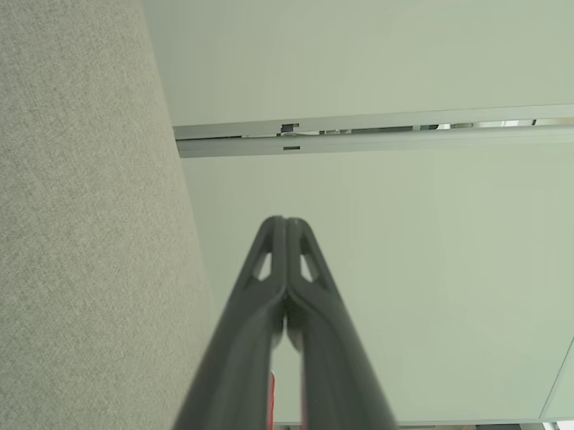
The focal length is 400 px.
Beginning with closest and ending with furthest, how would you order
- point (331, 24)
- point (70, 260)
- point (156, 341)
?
point (70, 260) → point (156, 341) → point (331, 24)

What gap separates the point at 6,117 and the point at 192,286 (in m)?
0.303

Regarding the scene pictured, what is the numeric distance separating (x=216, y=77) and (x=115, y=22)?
49.0 centimetres

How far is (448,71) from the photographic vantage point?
75.3cm

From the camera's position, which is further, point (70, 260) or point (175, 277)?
point (175, 277)

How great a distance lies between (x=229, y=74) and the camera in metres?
0.760

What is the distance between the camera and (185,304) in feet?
1.403

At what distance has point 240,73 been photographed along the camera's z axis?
760 mm

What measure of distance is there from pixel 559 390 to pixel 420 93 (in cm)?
107.5

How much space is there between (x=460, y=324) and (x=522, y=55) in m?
0.687

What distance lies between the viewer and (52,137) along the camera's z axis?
21.5cm

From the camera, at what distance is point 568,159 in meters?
0.834

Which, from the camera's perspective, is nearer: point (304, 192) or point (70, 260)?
point (70, 260)

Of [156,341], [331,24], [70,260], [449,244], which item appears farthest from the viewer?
[449,244]

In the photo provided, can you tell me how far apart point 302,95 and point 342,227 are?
323 mm

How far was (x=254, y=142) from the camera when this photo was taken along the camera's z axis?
836mm

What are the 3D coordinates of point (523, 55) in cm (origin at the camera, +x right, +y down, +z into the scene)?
(43.4, -29.3, 73.5)

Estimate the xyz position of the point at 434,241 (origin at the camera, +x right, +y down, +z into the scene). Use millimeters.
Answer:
(347, 61, 954)

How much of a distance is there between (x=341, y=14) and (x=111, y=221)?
59.9 cm

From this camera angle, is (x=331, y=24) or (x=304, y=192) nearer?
(x=331, y=24)

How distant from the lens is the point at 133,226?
12.26 inches

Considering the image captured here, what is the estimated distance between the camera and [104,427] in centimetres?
26.3

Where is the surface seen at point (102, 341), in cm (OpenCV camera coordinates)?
(-12.4, 8.5, 26.3)
